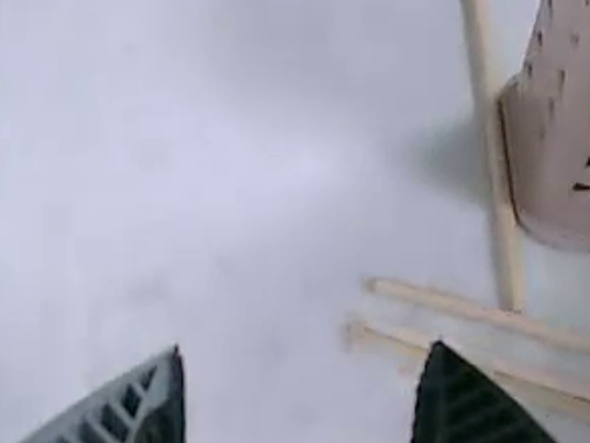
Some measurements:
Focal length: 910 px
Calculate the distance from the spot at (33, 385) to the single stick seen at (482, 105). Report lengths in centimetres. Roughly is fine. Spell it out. Sixteen centimetres.
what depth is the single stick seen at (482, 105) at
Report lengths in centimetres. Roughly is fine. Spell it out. Twenty-nine centimetres.
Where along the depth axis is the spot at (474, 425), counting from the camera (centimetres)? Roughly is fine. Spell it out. Twelve centimetres.
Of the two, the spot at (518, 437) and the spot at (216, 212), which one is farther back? The spot at (216, 212).
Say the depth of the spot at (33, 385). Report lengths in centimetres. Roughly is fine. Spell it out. Twenty-six centimetres.
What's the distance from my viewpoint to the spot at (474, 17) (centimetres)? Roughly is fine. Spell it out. Thirty centimetres.
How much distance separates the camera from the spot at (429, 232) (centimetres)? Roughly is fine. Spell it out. Twenty-eight centimetres.
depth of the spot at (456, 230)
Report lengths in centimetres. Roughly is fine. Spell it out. Twenty-eight centimetres.
